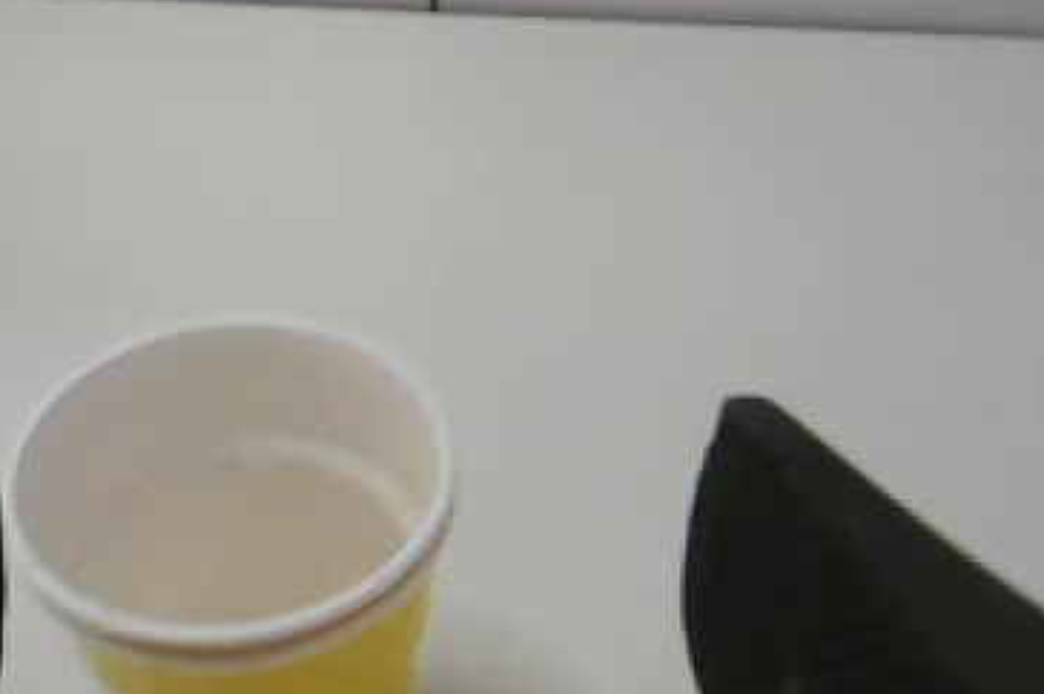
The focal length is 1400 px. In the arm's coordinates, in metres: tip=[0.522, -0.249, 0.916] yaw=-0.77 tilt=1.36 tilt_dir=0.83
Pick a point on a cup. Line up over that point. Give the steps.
Cup: at (250, 592)
Spot straight below the gripper: below the picture
Error right in the picture ≈ -0.033 m
Error up in the picture ≈ 0.087 m
Picture right, in the arm's axes = (cos(yaw), sin(yaw)) = (cos(-0.77), sin(-0.77)) = (0.718, -0.696)
Picture up, in the arm's axes = (-sin(yaw), cos(yaw)) = (0.696, 0.718)
Move = error right · picture right + error up · picture up = -0.033 · (0.718, -0.696) + 0.087 · (0.696, 0.718) = (0.037, 0.085) m
New position = tip + move = (0.522, -0.249) + (0.037, 0.085) = (0.559, -0.164) m
Distance to move = √(0.037² + 0.085²) = 0.093 m
Lined up already (within 0.02 m)? 0.093 ≥ 0.02, so no
